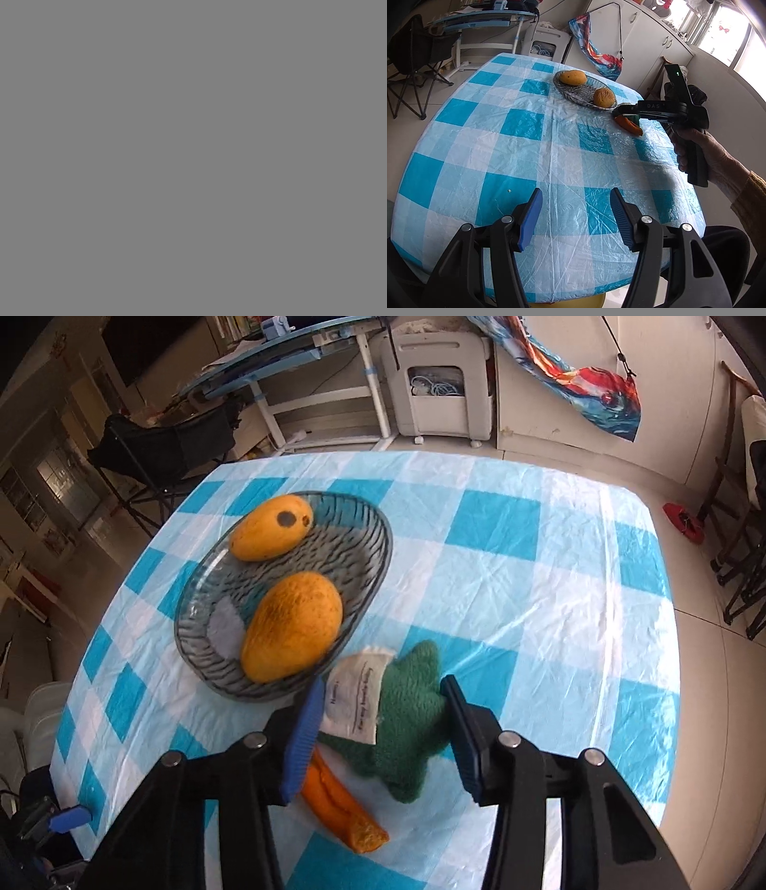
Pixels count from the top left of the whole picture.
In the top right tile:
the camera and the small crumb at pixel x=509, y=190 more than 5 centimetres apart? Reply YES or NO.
YES
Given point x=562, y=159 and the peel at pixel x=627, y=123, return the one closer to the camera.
point x=562, y=159
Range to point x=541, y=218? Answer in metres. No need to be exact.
0.12
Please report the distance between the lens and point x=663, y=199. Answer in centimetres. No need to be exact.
19
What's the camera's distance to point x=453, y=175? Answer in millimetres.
109
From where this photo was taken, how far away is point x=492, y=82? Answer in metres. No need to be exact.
0.22
